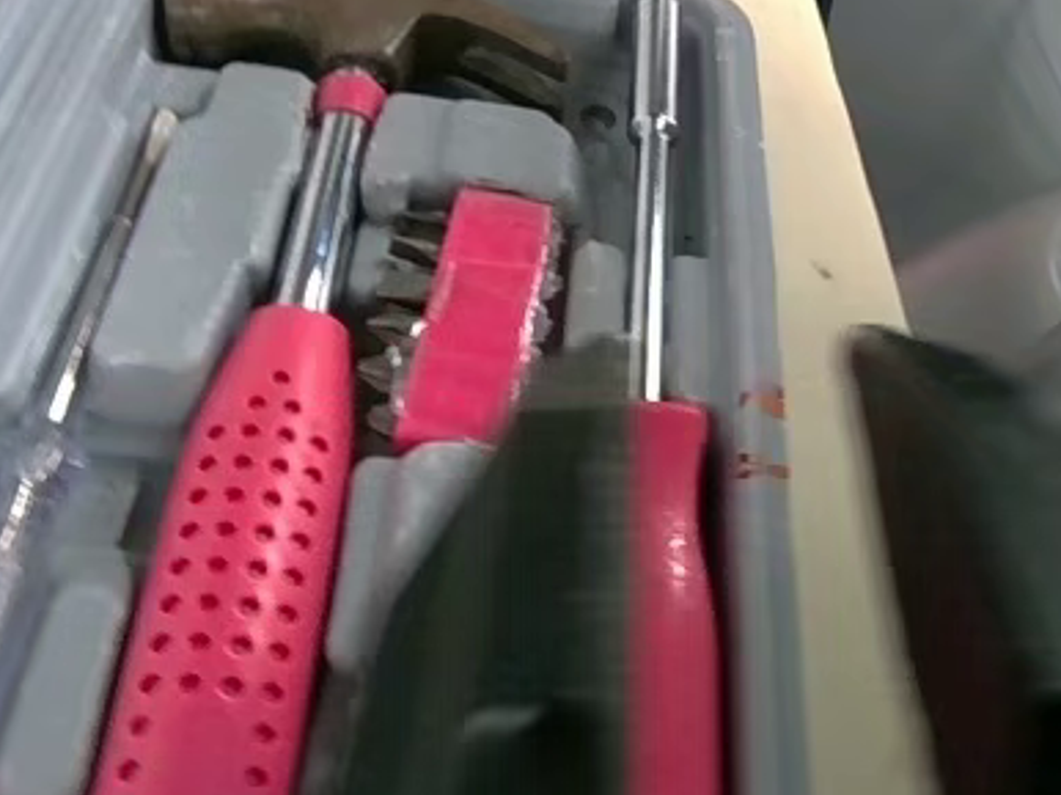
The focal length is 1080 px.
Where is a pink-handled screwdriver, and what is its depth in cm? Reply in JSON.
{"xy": [191, 793], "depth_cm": 11.0}
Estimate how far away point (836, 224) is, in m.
0.20
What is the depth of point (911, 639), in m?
0.08
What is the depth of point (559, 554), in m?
0.07
